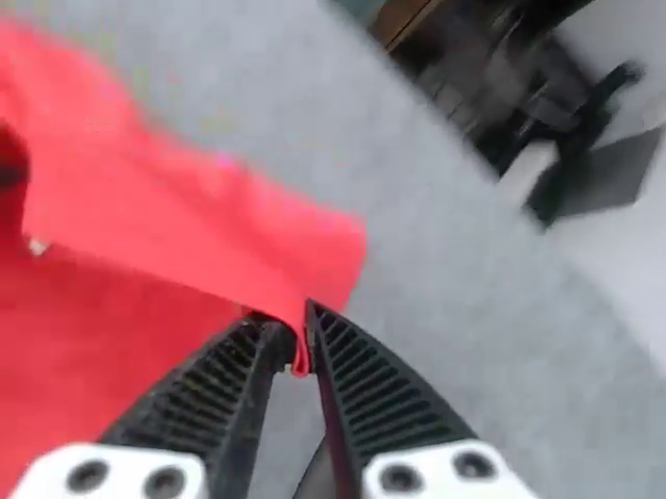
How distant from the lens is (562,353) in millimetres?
378

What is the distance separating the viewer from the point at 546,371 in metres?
0.369

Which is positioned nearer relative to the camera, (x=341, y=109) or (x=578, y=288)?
(x=341, y=109)

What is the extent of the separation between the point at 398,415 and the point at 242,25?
0.972 ft

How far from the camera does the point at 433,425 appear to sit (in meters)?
0.085

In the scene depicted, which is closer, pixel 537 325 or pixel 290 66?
pixel 290 66

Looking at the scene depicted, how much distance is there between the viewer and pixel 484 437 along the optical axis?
340mm

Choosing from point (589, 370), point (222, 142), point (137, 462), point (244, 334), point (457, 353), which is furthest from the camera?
point (589, 370)

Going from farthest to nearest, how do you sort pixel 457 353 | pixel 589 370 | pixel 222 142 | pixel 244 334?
1. pixel 589 370
2. pixel 457 353
3. pixel 222 142
4. pixel 244 334

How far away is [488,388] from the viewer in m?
0.347

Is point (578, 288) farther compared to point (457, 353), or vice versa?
point (578, 288)

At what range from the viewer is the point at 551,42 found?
4.529ft

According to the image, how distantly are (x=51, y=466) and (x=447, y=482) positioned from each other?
0.196 feet

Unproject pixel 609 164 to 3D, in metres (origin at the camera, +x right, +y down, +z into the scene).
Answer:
(0.569, -0.159, 0.958)

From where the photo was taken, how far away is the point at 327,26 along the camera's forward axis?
0.340 m

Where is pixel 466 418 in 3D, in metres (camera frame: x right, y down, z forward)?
(0.099, 0.124, 0.338)

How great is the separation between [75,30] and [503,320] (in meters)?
0.345

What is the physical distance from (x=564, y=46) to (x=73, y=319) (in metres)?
1.569

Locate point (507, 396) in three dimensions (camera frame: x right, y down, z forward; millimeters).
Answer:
(134, 113, 352)

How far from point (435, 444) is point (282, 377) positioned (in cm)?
21.9

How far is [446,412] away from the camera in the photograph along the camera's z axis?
87mm

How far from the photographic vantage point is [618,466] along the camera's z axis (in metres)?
0.384

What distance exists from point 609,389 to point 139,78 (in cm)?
42.2
